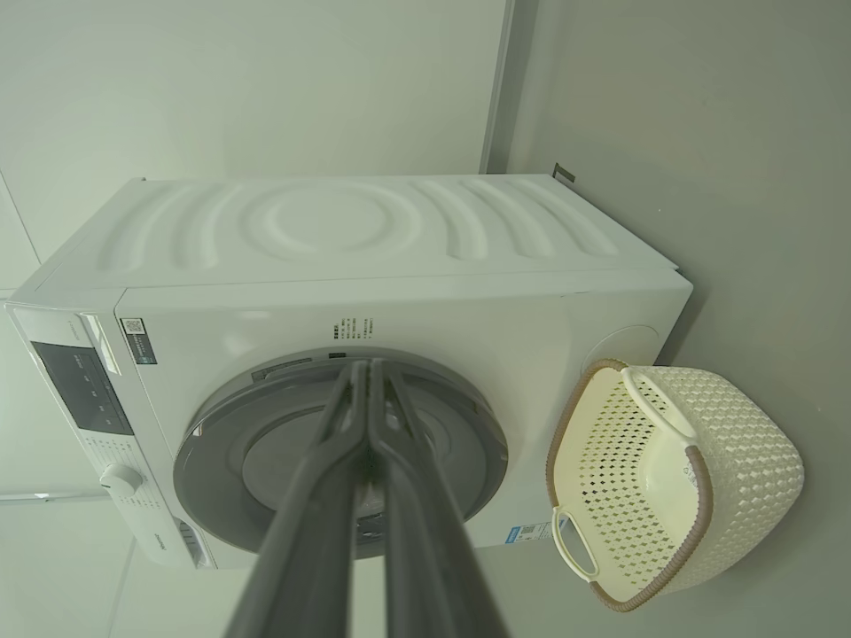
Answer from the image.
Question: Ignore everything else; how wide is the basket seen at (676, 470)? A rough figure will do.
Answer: Approx. 30 centimetres

